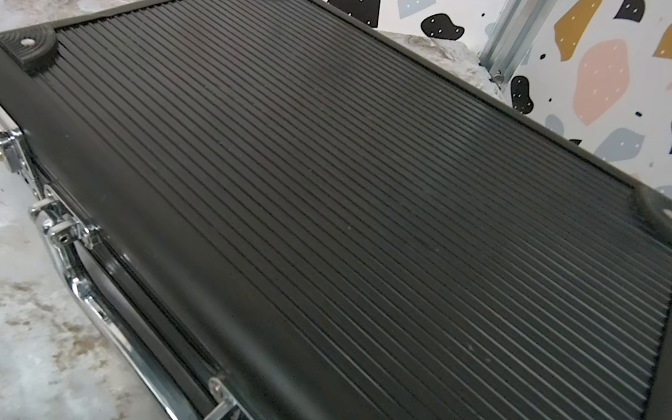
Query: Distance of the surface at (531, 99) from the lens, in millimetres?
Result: 454 mm.
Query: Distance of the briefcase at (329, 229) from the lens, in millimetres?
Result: 144 mm.
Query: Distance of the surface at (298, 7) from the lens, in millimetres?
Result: 263 mm.
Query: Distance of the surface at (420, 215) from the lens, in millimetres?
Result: 162 mm.
